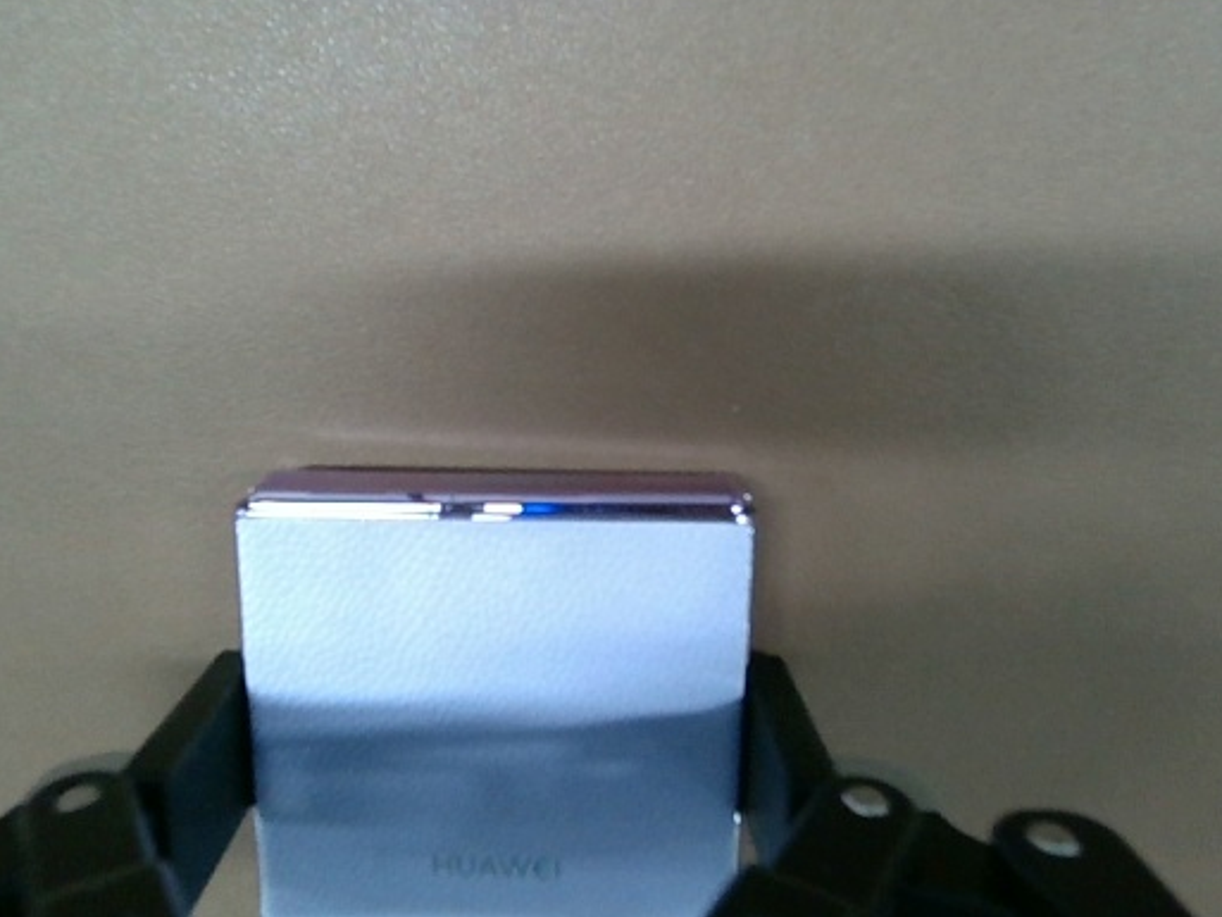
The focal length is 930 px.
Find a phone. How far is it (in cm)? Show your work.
Pixel: (494, 658)
Edges: (248, 695), (742, 695)
Span in the image = 742 − 248 = 494 px
Physical span ≈ 7.1 cm
Distance = focal length × physical span ÷ span in the image = 930 × 7.1 ÷ 494 = 13.4 cm
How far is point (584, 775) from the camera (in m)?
0.134
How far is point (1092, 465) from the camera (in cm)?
14.0
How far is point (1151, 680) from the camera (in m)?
0.145
